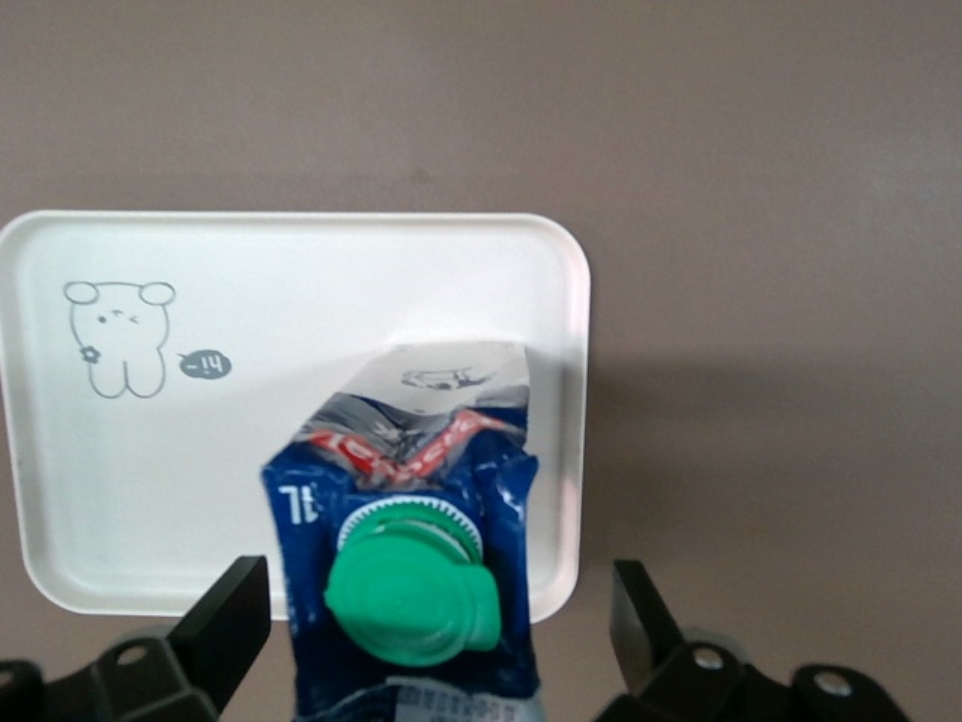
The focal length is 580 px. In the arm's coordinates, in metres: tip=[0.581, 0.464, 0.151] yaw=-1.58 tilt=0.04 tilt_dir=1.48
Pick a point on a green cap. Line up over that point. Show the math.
Green cap: at (412, 593)
Going straight down, the gripper lands at: (446, 575)
Gap right in the picture ≈ -0.001 m
Gap up in the picture ≈ 0.020 m, ignoring height (the point only appears below the landing spot because of the viewpoint)
Picture right, in the arm's axes = (cos(yaw), sin(yaw)) = (cos(-1.58), sin(-1.58)) = (-0.009, -1.000)
Picture up, in the arm's axes = (-sin(yaw), cos(yaw)) = (1.000, -0.009)
Move = gap right · picture right + gap up · picture up = -0.001 · (-0.009, -1.000) + 0.020 · (1.000, -0.009) = (0.020, 0.001) m
Target = tip + move = (0.581, 0.464) + (0.020, 0.001) = (0.601, 0.465) m
Distance to move = √(0.020² + 0.001²) = 0.02002 m
Lined up before moving (within 0.02 m)? 0.02002 ≥ 0.02, so no
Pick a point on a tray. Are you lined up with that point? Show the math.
Tray: at (145, 429)
Going straight down, the gripper lands at: (446, 575)
Gap right in the picture ≈ -0.180 m
Gap up in the picture ≈ 0.008 m
Picture right, in the arm's axes = (cos(yaw), sin(yaw)) = (cos(-1.58), sin(-1.58)) = (-0.009, -1.000)
Picture up, in the arm's axes = (-sin(yaw), cos(yaw)) = (1.000, -0.009)
Move = gap right · picture right + gap up · picture up = -0.180 · (-0.009, -1.000) + 0.008 · (1.000, -0.009) = (0.010, 0.180) m
Target = tip + move = (0.581, 0.464) + (0.010, 0.180) = (0.591, 0.644) m
Distance to move = √(0.010² + 0.180²) = 0.180 m
Lined up (within 0.02 m)? 0.180 ≥ 0.02, so no
